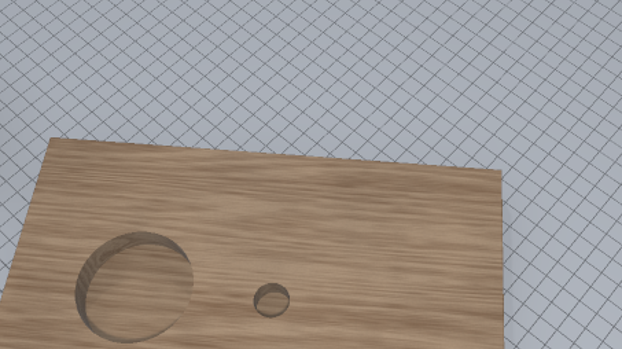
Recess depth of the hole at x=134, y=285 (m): 0.014
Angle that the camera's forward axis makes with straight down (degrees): 29
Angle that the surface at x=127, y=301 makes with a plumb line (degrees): 90
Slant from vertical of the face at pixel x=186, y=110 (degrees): 90
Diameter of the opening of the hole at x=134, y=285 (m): 0.048
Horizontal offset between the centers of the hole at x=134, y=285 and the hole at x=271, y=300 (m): 0.057
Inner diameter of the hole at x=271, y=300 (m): 0.015
